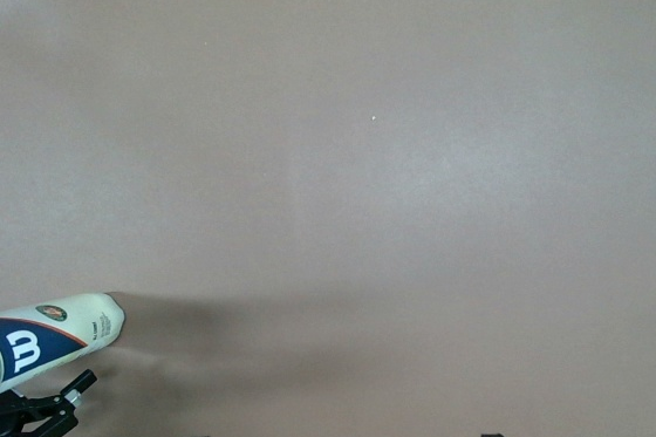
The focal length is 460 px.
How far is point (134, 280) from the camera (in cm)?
59.1
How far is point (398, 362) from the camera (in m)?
0.602
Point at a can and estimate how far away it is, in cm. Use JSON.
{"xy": [45, 335], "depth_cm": 44.8}
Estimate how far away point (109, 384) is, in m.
0.606
